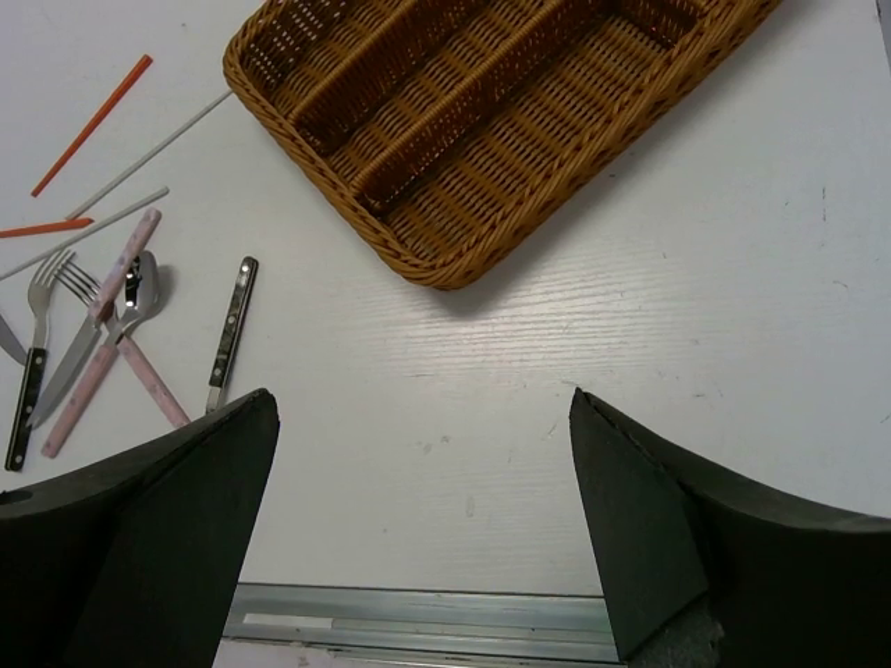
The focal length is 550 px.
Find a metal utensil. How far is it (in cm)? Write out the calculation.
Pixel: (45, 279)
Endpoints: (5, 464), (54, 253)
Apparent size = sqrt((54 - 5)^2 + (464 - 253)^2) = 217 px
True size ≈ 20.7 cm
Distance = focal length * true size / apparent size = 550 * 20.7 / 217 = 52.5 cm
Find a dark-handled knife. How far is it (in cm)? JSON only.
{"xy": [248, 267], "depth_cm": 47.1}
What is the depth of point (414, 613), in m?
0.389
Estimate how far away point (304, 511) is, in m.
0.425
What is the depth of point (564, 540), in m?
0.371
